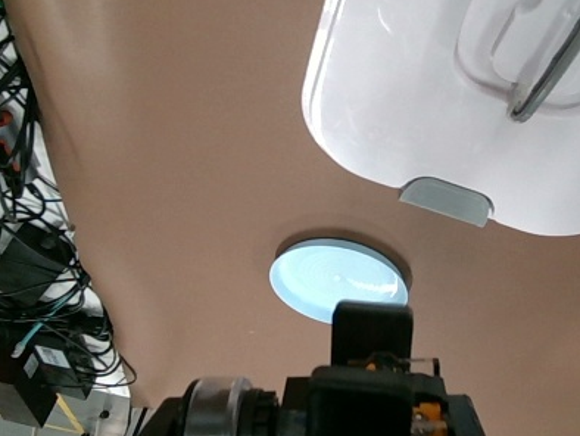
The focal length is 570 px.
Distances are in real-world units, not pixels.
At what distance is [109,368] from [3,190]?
51.9 cm

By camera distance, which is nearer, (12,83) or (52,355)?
(12,83)

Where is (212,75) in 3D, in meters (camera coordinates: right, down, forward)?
(-0.073, -0.137, 0.558)

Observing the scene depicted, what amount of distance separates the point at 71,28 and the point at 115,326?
1.998ft

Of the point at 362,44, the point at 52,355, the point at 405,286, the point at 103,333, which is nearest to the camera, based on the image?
the point at 362,44

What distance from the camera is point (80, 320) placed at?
3.369 feet

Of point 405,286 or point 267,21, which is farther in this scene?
point 405,286

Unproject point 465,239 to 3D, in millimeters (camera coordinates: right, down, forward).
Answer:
(204, 25, 644)

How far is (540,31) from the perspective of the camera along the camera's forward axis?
284mm

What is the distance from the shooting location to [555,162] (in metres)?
0.341

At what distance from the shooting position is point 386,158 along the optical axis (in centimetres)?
37.2

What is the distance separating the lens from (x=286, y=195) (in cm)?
66.4

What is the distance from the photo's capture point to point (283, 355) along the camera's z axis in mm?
975

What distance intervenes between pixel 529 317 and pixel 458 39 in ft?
1.749

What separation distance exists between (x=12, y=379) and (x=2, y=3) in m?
0.737

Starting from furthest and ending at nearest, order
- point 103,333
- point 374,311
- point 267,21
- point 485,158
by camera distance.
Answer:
1. point 103,333
2. point 267,21
3. point 485,158
4. point 374,311

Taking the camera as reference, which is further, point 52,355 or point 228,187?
point 52,355

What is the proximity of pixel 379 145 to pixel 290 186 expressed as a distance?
0.291 m

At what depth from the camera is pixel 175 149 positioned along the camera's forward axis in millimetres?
650

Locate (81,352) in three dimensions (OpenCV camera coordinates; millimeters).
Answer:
(-383, 250, 1105)

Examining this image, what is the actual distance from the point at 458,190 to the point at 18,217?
26.93 inches

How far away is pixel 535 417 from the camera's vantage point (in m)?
0.935

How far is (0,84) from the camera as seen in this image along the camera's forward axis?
0.630 meters
